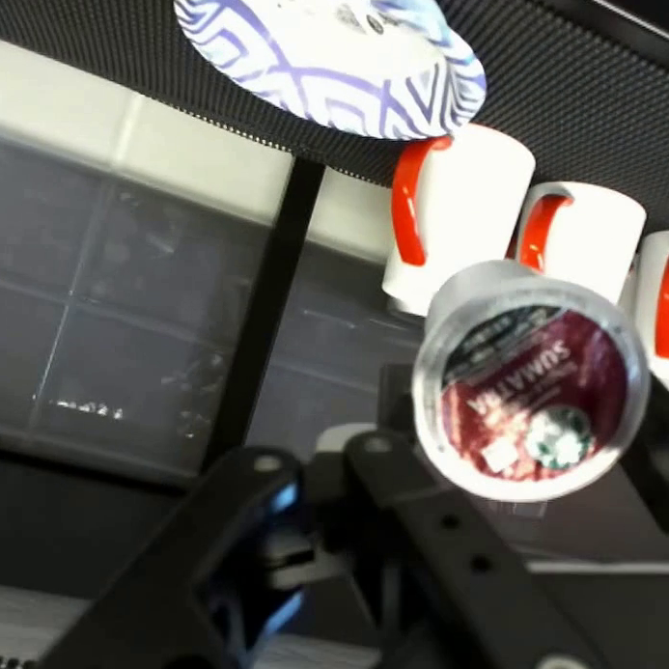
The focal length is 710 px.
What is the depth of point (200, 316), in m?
0.564
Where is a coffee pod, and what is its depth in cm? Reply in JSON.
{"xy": [532, 391], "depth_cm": 14.3}
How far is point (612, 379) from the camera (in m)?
0.143
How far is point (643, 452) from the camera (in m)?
0.146
